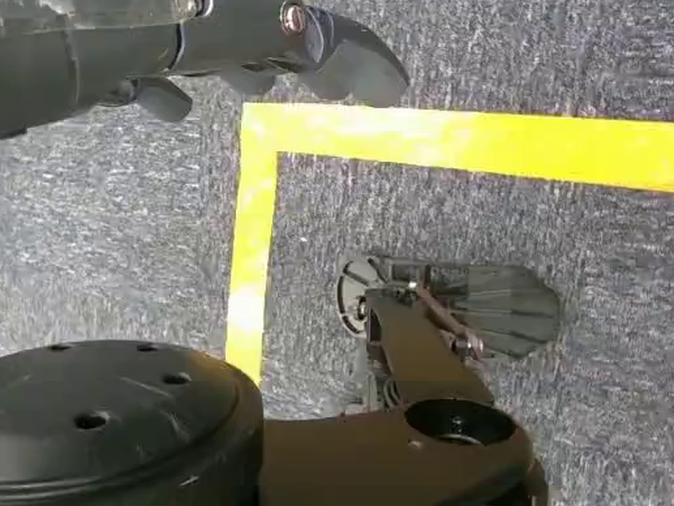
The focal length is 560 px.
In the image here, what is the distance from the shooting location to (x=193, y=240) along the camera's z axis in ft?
2.650

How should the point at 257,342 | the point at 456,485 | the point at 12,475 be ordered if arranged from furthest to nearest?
the point at 257,342, the point at 456,485, the point at 12,475

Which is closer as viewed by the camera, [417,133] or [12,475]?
[12,475]

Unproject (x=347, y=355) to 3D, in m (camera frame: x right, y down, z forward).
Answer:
(0.011, 0.130, 0.714)

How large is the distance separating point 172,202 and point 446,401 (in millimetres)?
637

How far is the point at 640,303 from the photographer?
0.556 meters

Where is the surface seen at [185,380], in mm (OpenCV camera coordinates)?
(-44, 37, 159)

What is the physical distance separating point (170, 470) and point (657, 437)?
0.570 metres

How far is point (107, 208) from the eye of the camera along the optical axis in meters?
0.884

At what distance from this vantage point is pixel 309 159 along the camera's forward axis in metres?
0.694

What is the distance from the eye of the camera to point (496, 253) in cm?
60.9

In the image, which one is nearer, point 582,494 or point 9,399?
point 9,399

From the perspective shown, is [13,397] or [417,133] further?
[417,133]

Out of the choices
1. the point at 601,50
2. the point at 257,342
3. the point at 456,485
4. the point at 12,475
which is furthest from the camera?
the point at 257,342

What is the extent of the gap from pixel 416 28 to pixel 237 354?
0.487 meters

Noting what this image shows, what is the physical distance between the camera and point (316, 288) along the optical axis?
0.719 meters

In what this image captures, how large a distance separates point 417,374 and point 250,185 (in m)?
0.479

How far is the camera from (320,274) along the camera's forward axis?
0.713m

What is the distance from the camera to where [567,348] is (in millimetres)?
590

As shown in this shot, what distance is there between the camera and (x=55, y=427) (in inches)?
5.02

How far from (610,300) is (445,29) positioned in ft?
1.051

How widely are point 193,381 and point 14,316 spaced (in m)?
1.077

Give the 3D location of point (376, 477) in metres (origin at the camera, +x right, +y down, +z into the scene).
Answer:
(0.013, 0.078, 0.194)
